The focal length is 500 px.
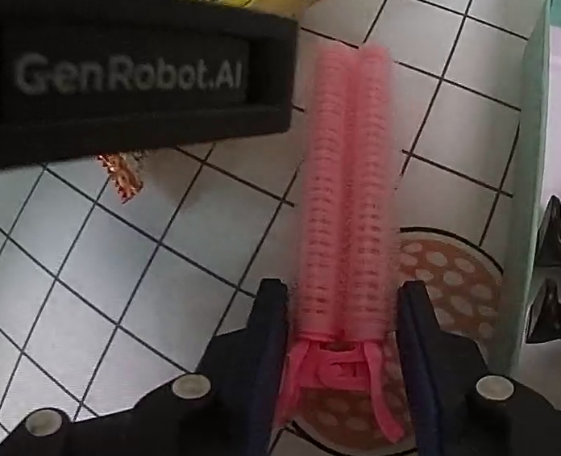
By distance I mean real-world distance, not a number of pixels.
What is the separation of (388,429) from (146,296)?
3.15 inches

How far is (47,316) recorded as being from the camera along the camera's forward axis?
0.503ft

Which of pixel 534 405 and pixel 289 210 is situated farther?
pixel 289 210

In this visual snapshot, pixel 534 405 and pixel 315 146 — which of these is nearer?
pixel 534 405

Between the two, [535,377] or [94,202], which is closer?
[535,377]

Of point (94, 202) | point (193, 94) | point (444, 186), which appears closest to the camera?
point (193, 94)

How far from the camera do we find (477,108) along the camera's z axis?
5.69 inches

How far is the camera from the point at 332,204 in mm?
121

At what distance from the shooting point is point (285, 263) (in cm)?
14.3

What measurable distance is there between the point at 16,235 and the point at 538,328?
0.169 meters

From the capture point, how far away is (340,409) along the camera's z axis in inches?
5.10

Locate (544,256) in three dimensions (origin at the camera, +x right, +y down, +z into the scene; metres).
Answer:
(0.067, 0.009, 0.115)

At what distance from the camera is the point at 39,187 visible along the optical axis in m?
0.168

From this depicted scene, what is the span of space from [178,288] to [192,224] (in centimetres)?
2.0

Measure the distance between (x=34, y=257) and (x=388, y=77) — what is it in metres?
0.131

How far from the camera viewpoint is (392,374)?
0.124 metres

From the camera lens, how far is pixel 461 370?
0.087 m

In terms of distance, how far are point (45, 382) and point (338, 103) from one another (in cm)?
12.8

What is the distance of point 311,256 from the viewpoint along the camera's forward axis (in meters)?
0.118

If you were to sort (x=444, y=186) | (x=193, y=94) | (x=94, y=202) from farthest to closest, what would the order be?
(x=94, y=202) → (x=444, y=186) → (x=193, y=94)

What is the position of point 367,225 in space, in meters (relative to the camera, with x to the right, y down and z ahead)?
(0.021, 0.000, 0.118)

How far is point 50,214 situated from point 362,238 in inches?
4.38

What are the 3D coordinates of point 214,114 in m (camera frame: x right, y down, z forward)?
(-0.010, -0.016, 0.070)
